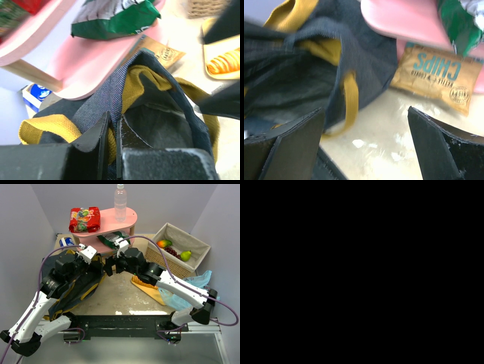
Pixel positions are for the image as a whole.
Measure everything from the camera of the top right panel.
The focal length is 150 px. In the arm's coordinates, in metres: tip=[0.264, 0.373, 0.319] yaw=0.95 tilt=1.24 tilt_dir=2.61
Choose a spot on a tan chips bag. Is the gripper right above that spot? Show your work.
Tan chips bag: at (435, 80)
Going straight down, the gripper lands at: (392, 133)
Gap right in the image: about 0.121 m
Gap up in the image: about 0.122 m
Image right, in the arm's axes = (cos(yaw), sin(yaw)) = (cos(0.95), sin(0.95)) = (0.582, 0.813)
Image up, in the arm's axes = (-sin(yaw), cos(yaw)) = (-0.813, 0.582)
Move = gap right * image right + gap up * image up = 0.121 * (0.582, 0.813) + 0.122 * (-0.813, 0.582) = (-0.029, 0.169) m
Target = tip + move = (0.264, 0.373) + (-0.029, 0.169) = (0.235, 0.542) m
Distance to move = sqrt((-0.029)^2 + 0.169^2) = 0.171 m
Lined up (within 0.02 m)? 0.171 >= 0.02, so no
